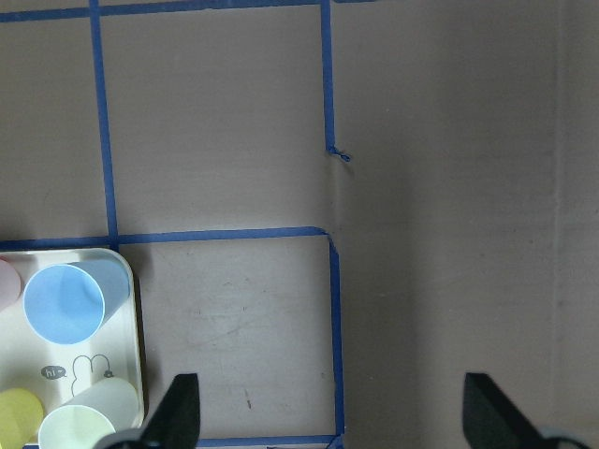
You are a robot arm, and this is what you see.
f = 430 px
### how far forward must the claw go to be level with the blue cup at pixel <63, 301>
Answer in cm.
Roughly 28.1 cm.

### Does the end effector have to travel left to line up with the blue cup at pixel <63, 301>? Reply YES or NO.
YES.

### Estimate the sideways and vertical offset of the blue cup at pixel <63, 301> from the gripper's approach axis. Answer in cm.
Left 25.8 cm, down 5.0 cm.

